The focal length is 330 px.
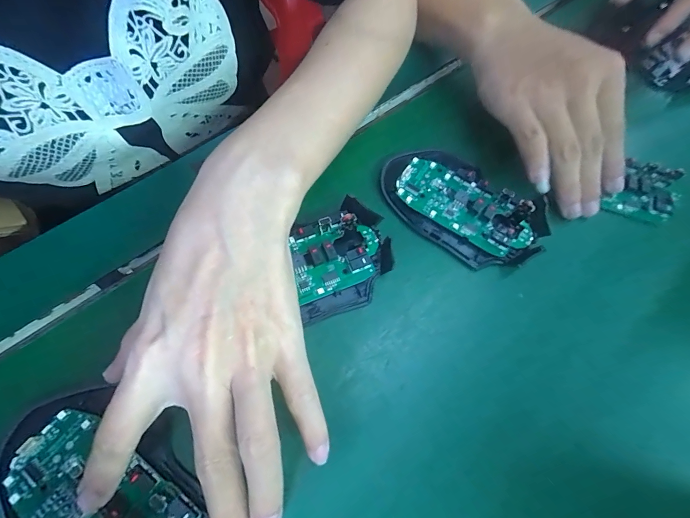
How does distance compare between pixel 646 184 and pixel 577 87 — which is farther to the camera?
pixel 646 184

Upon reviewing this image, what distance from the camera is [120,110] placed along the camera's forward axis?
188 millimetres

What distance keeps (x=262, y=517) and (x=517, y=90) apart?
0.274 metres

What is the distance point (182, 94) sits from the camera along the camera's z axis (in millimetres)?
198

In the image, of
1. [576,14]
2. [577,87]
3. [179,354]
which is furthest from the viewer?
[576,14]

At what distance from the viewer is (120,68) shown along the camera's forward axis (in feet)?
0.570

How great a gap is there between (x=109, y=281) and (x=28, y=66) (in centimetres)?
11.9

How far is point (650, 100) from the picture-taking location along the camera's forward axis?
314 mm

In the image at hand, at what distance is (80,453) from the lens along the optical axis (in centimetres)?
15.8

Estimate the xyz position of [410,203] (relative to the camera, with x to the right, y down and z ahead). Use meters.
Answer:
(0.045, -0.038, 0.225)

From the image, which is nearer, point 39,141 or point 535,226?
point 39,141

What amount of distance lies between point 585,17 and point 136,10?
40.8cm

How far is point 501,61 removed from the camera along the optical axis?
22.7 cm

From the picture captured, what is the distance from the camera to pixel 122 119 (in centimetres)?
19.1

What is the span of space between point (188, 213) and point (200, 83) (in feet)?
0.364

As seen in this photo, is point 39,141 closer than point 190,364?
No

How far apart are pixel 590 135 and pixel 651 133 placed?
0.705ft

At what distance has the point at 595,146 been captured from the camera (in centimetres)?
21.0

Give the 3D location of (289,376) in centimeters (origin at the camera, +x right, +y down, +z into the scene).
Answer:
(-2.5, 5.3, 14.6)

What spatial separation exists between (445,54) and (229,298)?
0.868 ft

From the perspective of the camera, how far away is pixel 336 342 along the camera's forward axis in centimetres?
19.4

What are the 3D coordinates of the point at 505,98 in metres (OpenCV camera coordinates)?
(0.109, -0.109, 0.222)

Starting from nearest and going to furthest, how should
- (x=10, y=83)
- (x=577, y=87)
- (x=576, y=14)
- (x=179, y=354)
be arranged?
(x=179, y=354) < (x=10, y=83) < (x=577, y=87) < (x=576, y=14)
